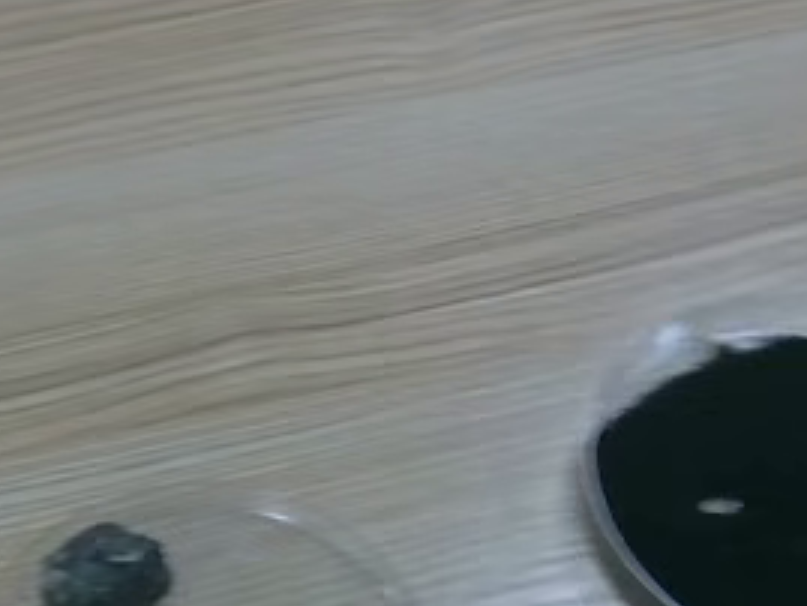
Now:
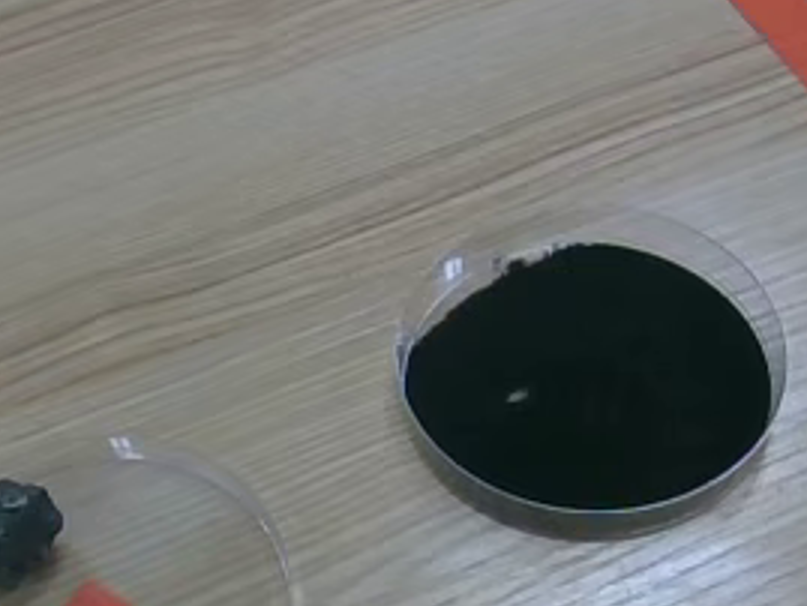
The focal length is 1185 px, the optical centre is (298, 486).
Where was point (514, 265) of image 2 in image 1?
[721, 350]
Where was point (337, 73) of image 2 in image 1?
[527, 97]
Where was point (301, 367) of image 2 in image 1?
[463, 433]
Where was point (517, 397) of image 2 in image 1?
[717, 508]
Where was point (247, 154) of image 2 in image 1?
[417, 175]
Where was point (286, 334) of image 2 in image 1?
[448, 392]
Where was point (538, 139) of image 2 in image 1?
[755, 206]
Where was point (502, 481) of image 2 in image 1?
out of view
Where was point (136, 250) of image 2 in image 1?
[281, 267]
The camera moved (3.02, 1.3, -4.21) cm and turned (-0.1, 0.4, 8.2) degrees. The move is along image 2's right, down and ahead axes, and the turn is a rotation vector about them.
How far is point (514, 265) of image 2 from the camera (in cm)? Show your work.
In image 1: (721, 350)
Lens distortion: small
Corrected for the turn = (721, 350) rotated by (0.1, -0.4, -8.2) degrees = (688, 290)
Shift in x = 688 - 514 = 174 px
Pixels from centre = 688 - 298 = 390 px
Depth = (focal length · move right - pixels from centre · move ahead) / shift = (1185 · 3.02 - 390 · (-4.21)) / 174 = (3578.7 - (-1641.9)) / 174 = 5220.6 / 174 = 30.0 cm
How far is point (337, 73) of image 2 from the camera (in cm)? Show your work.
In image 1: (527, 97)
Lens distortion: small
Corrected for the turn = (527, 97) rotated by (0.1, -0.4, -8.2) degrees = (461, 67)
Shift in x = 461 - 337 = 124 px
Pixels from centre = 461 - 298 = 163 px
Depth = (focal length · move right - pixels from centre · move ahead) / shift = (1185 · 3.02 - 163 · (-4.21)) / 124 = (3578.7 - (-686.23)) / 124 = 4264.93 / 124 = 34.4 cm
